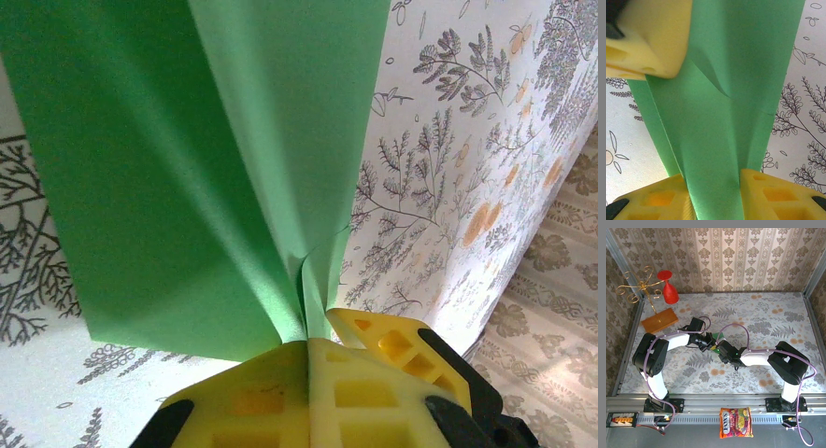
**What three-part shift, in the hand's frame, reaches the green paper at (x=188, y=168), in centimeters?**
2.8 to the left, 4.7 up, 1.1 forward

